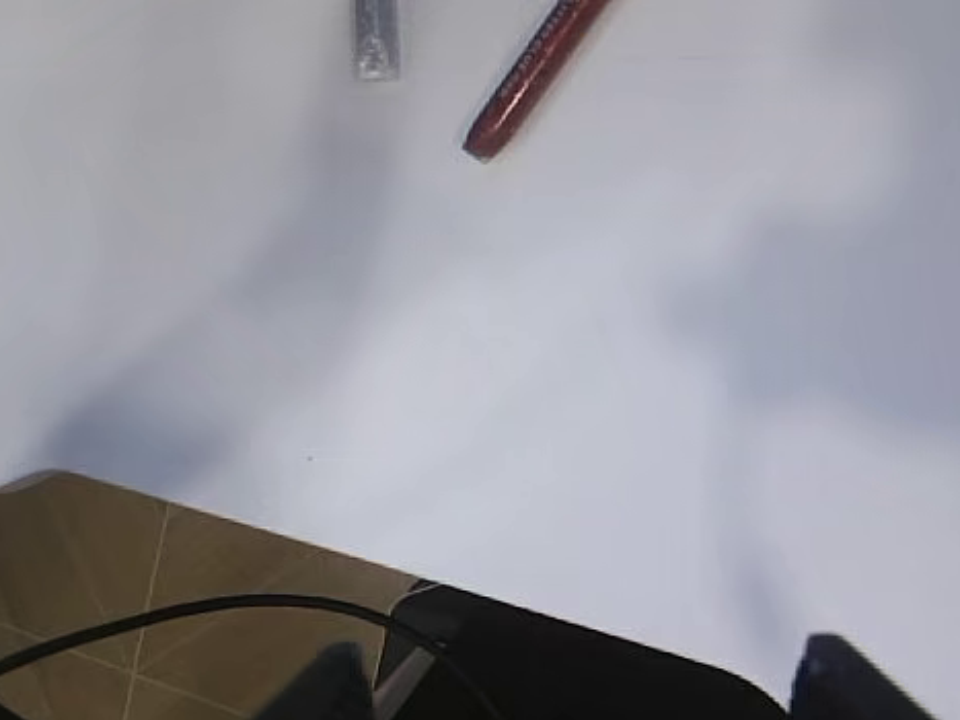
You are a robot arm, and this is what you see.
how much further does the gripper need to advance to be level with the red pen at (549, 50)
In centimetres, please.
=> Around 29.8 centimetres
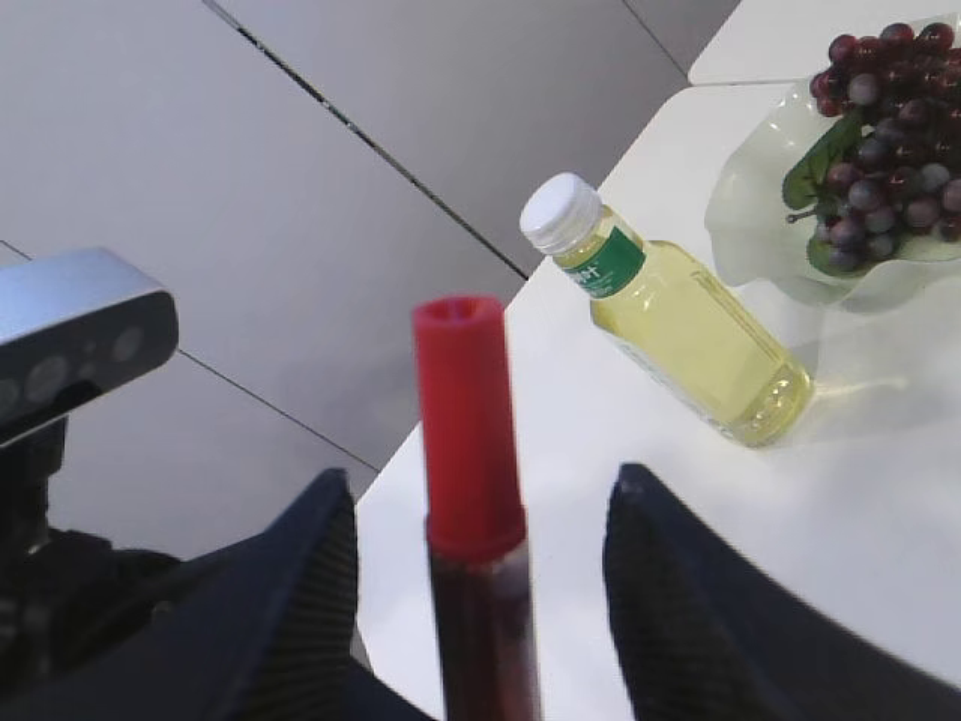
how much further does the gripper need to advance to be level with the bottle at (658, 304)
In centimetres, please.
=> Around 26.3 centimetres
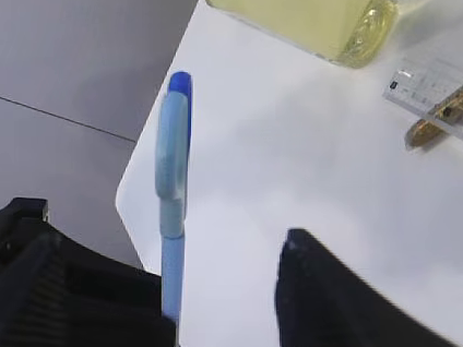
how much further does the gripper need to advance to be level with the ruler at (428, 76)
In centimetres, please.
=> Around 23.4 centimetres
